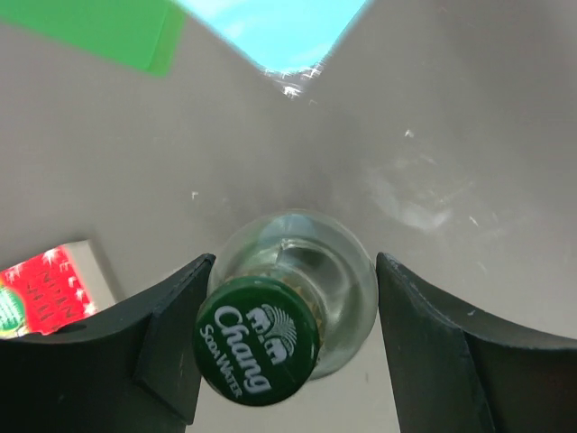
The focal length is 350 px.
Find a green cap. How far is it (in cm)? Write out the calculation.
Position in the image: (257, 342)
Opposite edges: (210, 296), (301, 386)
Span in the image = sqrt((301 - 210)^2 + (386 - 296)^2) = 128 px
True span: about 2.6 cm
Depth = focal length * true span / span in the image = 350 * 2.6 / 128 = 7.1 cm
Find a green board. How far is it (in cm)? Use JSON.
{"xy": [135, 33], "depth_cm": 23.4}
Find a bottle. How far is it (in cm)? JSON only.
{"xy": [287, 313], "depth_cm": 7.0}
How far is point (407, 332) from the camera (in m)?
0.100
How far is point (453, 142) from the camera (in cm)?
22.9
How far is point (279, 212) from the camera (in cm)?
23.9
